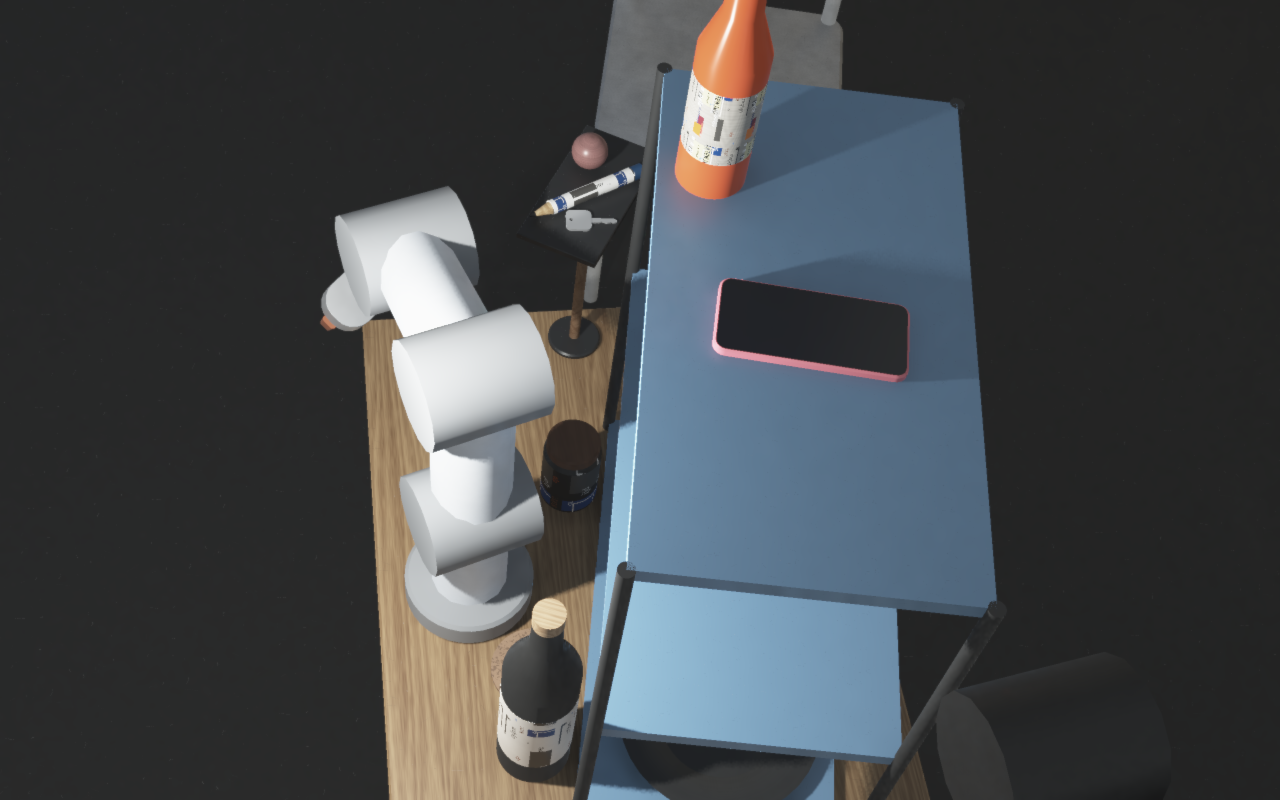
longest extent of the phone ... 0.15 m
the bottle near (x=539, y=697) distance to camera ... 1.42 m
